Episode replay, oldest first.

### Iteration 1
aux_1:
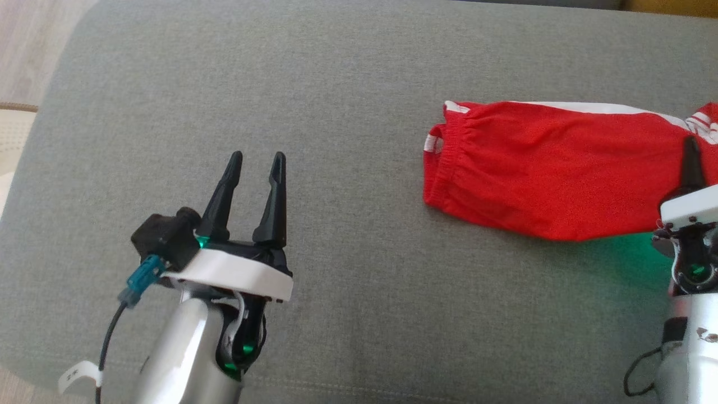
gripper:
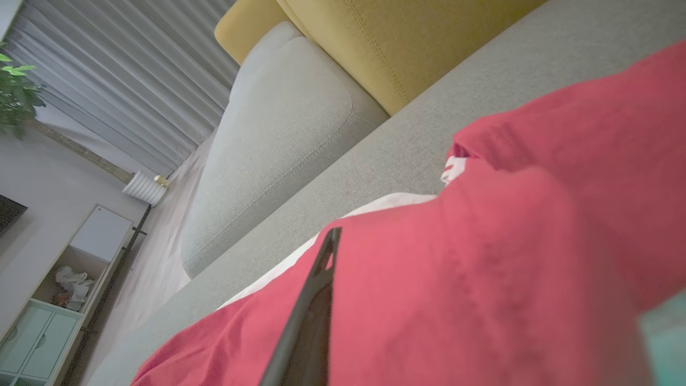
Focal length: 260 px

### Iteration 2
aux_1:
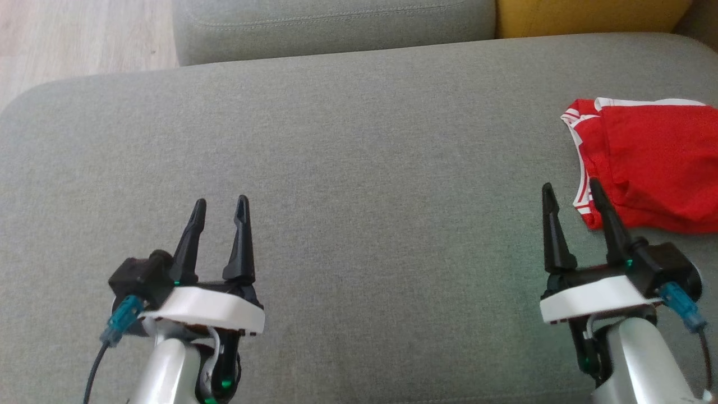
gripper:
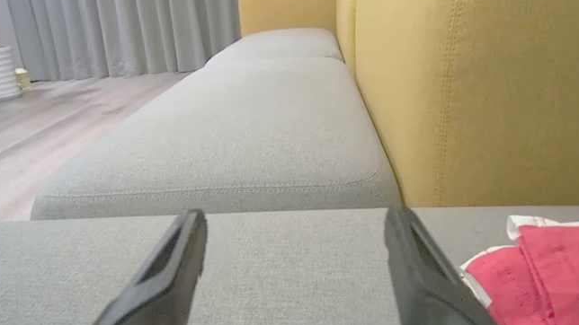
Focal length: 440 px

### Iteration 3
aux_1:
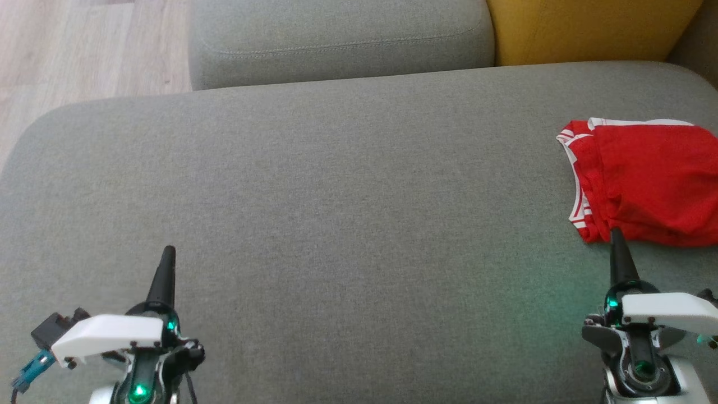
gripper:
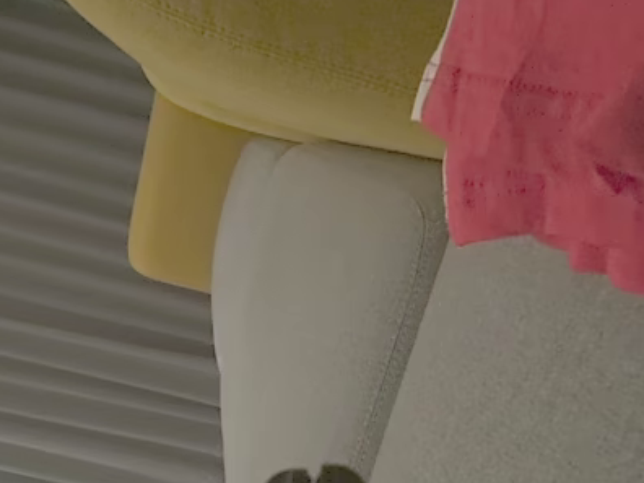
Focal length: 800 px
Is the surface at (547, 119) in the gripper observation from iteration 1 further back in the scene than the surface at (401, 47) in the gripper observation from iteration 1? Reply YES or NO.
NO.

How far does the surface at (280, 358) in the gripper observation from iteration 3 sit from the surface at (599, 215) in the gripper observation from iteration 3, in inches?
I'd say 27.8 inches.

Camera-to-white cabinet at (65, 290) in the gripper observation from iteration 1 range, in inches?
Around 76.6 inches.

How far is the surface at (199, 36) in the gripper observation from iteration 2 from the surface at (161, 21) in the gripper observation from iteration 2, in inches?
The distance is about 12.9 inches.

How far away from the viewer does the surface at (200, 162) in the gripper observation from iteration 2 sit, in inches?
Roughly 25.9 inches from the viewpoint.

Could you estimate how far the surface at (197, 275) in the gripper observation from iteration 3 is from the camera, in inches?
Somewhere near 116.9 inches.

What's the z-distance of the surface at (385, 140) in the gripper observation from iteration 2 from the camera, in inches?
Looks like 31.5 inches.

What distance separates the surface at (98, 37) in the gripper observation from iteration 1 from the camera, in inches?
I'd say 103.6 inches.

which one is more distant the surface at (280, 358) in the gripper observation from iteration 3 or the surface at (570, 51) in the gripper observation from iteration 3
The surface at (280, 358) in the gripper observation from iteration 3, by depth.

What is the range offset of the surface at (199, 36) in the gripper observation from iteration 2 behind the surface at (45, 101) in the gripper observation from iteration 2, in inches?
by 27.1 inches

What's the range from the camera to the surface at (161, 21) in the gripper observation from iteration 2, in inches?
Approximately 146.1 inches.

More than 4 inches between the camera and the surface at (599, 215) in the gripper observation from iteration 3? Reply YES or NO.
YES.

